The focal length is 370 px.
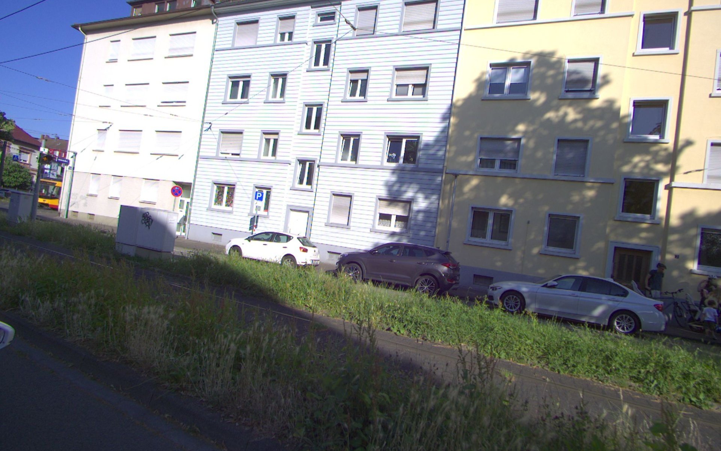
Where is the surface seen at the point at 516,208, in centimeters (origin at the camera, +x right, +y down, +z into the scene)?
(634, -107, 1522)

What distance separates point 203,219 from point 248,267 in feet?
47.2

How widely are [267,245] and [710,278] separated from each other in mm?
15327

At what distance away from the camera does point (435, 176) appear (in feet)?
54.3

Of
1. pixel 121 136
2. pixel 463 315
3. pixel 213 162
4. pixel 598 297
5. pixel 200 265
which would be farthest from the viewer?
pixel 121 136

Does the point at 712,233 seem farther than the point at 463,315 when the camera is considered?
Yes

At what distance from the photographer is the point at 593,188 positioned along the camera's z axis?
46.8 ft

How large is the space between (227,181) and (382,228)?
9.67 metres

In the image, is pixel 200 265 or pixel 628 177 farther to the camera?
pixel 628 177

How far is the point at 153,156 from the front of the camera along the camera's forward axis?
2343cm

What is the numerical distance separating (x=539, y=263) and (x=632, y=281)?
3.14 m

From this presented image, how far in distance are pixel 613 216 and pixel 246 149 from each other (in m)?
17.7

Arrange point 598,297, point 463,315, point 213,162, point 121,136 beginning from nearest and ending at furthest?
1. point 463,315
2. point 598,297
3. point 213,162
4. point 121,136

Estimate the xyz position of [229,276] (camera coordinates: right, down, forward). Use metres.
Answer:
(-3.07, 0.92, 8.60)

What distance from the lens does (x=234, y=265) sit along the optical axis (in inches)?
360

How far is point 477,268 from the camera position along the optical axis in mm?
15634

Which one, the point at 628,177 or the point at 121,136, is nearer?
the point at 628,177

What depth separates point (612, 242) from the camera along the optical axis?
1400cm

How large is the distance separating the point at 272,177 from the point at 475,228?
35.2 feet

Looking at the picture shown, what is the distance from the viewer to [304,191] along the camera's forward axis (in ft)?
63.0

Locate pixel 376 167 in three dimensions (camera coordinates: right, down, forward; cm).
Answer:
(68, -314, 1762)

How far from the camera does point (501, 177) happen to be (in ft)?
51.0

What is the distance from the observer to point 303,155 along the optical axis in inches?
763
